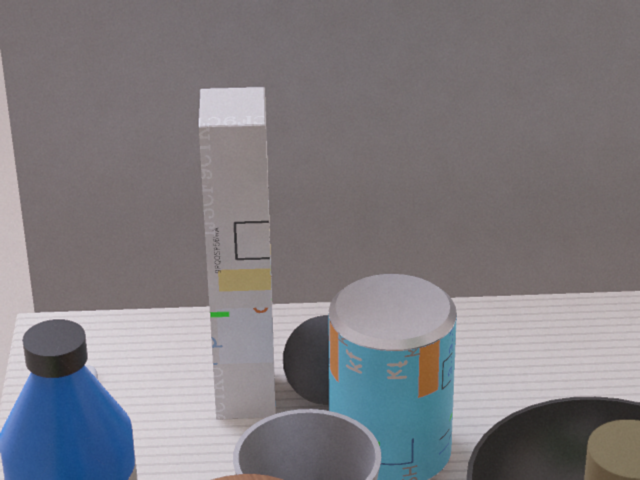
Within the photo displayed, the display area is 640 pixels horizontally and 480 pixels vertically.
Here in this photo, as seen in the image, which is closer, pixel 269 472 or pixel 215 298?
pixel 269 472

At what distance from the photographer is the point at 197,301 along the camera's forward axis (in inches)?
50.93

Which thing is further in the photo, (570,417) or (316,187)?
(316,187)

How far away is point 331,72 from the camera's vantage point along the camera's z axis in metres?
1.190

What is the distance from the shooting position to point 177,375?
3.526 feet

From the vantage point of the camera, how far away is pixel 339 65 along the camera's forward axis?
3.896 feet

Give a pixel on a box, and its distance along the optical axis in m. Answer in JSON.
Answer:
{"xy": [238, 250], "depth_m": 0.967}

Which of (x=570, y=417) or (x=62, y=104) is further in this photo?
(x=62, y=104)

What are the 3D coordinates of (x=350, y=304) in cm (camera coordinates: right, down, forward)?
(1.8, 3.7, 94.9)

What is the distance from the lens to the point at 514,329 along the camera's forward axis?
1.113 m

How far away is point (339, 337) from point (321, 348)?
8.1 cm

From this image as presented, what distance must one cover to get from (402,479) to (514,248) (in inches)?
13.92

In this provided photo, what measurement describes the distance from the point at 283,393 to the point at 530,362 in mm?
165

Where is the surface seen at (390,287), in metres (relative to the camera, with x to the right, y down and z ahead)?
(0.041, 0.028, 0.963)

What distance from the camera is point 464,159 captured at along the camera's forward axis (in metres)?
1.235

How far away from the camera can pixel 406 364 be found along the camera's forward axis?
92.4 cm

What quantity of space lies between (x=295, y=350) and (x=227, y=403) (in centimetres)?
5.5

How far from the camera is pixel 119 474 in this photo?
2.638ft
